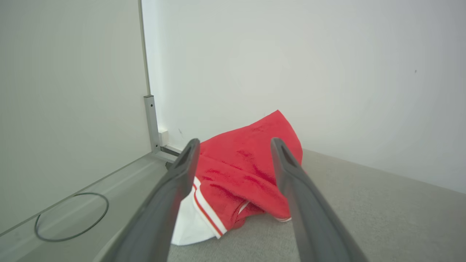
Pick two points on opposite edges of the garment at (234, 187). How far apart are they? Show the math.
Physical size ~ 15.3 cm
Endpoints: (221, 134), (243, 223)
Apparent size = sqrt((243 - 221)**2 + (223 - 134)**2) = 92 px
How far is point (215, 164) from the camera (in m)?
0.288
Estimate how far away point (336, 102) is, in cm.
58.4
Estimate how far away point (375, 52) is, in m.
0.496
